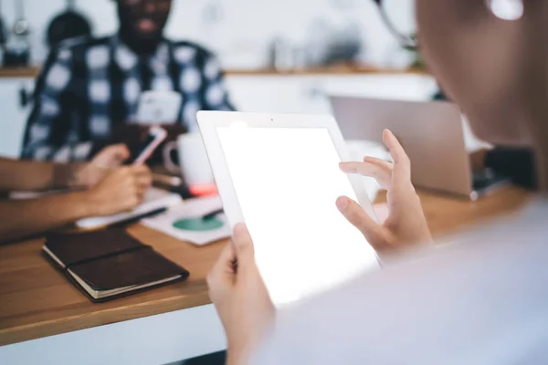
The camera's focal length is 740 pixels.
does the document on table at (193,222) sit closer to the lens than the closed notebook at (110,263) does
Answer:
No.
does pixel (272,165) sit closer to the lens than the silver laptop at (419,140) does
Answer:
Yes.
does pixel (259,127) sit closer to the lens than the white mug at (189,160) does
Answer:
Yes.
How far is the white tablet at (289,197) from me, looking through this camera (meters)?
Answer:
About 0.941 m from the camera.
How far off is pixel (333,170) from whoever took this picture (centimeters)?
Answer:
It's about 98.1 cm away.
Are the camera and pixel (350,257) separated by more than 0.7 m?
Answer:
Yes.
